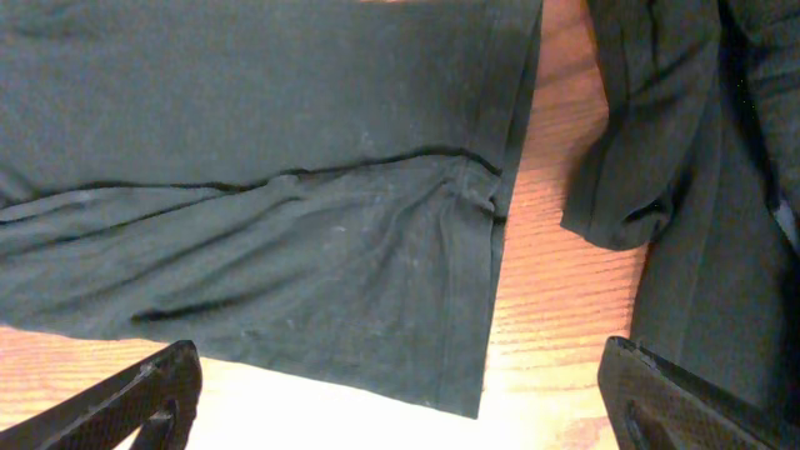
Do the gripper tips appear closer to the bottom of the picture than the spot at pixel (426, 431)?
No.
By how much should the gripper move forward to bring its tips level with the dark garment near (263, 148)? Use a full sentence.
Depth-wise, along the approach, the dark garment near (263, 148) lies in front of the fingers by 0.191 m.
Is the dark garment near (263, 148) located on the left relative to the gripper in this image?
Yes.
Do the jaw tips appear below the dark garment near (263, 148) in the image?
Yes.
